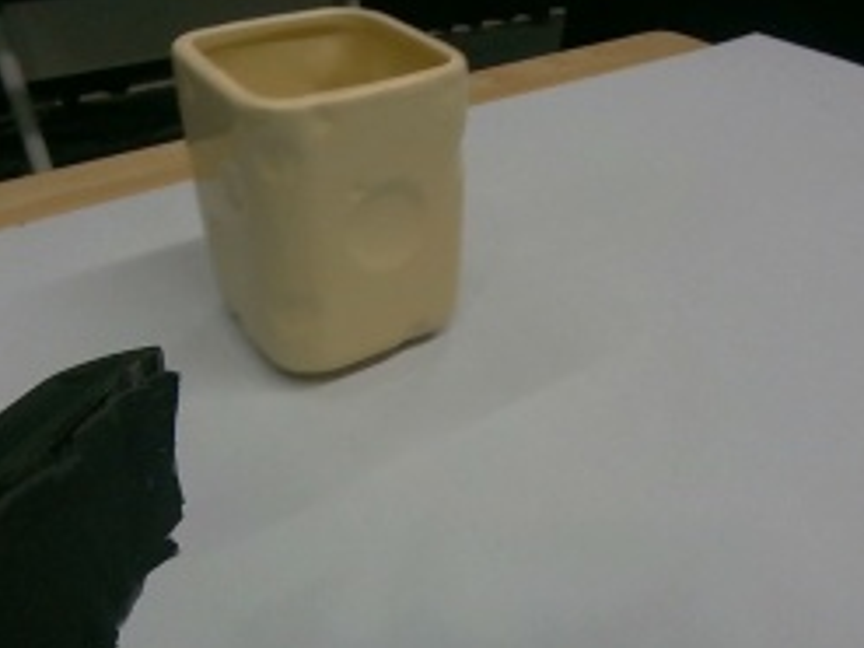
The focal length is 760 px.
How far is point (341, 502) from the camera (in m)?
0.249
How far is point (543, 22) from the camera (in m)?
2.675
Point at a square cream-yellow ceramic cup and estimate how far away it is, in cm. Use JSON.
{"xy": [341, 159], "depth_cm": 23.5}
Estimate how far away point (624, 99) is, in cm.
53.0
